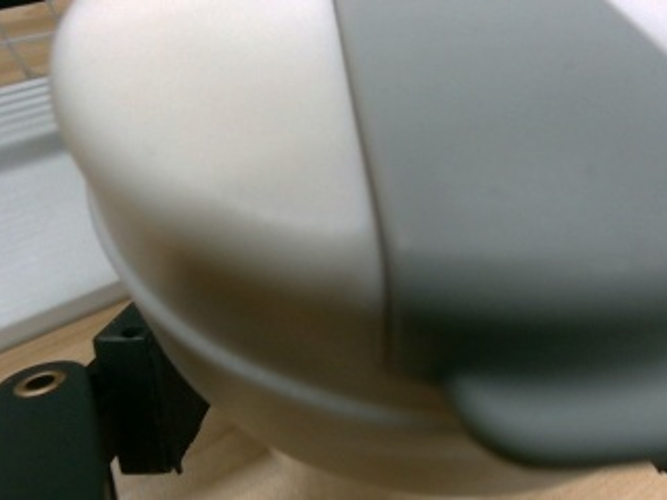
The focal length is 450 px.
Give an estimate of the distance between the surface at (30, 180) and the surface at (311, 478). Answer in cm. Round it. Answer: 17 cm.
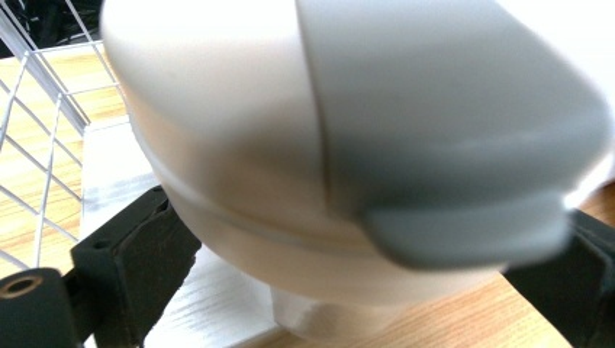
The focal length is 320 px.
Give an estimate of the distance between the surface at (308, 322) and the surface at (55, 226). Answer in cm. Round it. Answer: 12 cm.
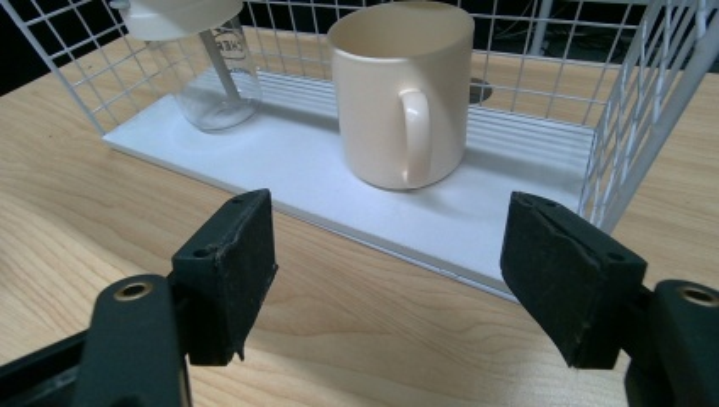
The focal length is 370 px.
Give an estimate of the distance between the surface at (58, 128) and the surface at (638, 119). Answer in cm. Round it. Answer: 51 cm.
